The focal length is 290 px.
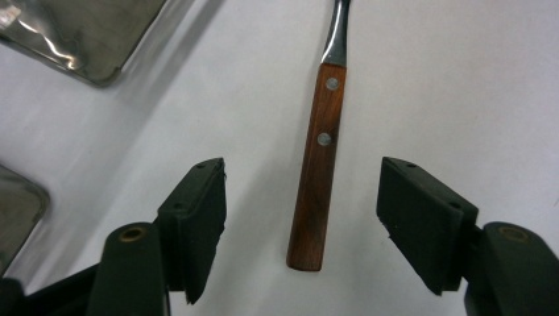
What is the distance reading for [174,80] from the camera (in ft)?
0.472

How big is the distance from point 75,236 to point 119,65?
8.6cm

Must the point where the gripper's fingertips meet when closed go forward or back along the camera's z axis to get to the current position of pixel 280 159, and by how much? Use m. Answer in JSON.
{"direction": "forward", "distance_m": 0.029}

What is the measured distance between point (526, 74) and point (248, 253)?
17.0 cm

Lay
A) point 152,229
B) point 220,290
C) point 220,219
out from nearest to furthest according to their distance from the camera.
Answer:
1. point 152,229
2. point 220,219
3. point 220,290

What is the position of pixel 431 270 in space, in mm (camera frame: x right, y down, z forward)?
(41, 30, 76)

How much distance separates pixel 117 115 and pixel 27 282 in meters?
0.091

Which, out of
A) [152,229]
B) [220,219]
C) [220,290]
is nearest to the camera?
[152,229]

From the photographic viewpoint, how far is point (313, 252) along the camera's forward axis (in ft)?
0.438

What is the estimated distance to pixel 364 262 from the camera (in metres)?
0.140

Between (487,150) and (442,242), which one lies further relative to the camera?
(487,150)

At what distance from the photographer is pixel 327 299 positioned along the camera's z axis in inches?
5.47

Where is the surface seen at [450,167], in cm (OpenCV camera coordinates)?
(8.6, 0.5, 14.4)

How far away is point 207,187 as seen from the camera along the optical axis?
8.0 centimetres

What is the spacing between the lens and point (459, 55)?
14.8 centimetres

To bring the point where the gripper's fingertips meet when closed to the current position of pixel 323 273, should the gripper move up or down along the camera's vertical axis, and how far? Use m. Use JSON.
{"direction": "down", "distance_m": 0.049}

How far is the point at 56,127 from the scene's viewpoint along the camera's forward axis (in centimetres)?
14.1

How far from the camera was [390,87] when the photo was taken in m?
0.146

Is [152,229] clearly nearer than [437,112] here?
Yes

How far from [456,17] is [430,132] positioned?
6.3 centimetres

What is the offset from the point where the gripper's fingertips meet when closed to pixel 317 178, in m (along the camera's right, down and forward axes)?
(0.008, 0.002, 0.021)

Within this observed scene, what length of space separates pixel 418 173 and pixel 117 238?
0.275 ft

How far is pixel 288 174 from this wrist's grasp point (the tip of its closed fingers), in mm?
29

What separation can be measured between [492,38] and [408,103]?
5.8cm

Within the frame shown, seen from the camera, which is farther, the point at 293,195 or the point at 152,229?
the point at 293,195

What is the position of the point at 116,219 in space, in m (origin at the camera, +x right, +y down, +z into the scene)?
(-0.080, 0.030, 0.139)

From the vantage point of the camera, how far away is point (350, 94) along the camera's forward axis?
14.5 centimetres
